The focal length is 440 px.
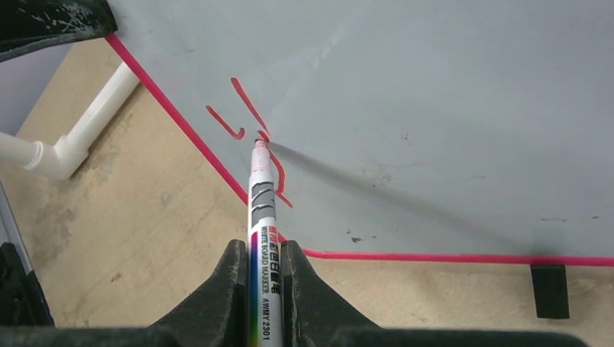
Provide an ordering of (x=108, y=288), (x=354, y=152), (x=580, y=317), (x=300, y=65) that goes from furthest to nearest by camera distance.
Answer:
(x=108, y=288) > (x=580, y=317) > (x=354, y=152) > (x=300, y=65)

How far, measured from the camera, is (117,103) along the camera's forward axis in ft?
1.492

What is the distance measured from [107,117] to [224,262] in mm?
390

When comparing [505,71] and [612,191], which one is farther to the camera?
[612,191]

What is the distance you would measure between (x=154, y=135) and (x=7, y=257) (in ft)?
0.789

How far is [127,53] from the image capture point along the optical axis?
0.594ft

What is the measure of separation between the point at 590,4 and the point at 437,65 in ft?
0.137

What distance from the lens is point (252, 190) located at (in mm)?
160

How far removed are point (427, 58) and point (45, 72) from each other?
0.610 metres

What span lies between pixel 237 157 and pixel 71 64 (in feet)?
1.538

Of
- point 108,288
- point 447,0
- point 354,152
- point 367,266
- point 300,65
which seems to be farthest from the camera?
point 108,288

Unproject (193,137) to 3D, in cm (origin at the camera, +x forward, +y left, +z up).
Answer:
(21.2, 5.6, 1.8)

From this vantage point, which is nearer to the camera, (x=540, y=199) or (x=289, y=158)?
(x=540, y=199)

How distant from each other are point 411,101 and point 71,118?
484mm

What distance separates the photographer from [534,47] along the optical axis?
0.443 feet

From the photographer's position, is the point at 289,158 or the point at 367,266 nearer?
the point at 289,158

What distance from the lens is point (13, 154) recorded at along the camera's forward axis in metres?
0.417

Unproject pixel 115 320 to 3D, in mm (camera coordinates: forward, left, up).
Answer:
(366, 171, -130)

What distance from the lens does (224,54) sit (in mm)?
168

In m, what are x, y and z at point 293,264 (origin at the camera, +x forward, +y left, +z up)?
(0.126, 0.004, -0.026)

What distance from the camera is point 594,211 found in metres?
0.178

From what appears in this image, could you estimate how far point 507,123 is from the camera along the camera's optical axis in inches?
6.21

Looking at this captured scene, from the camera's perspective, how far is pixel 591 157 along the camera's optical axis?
6.27 inches
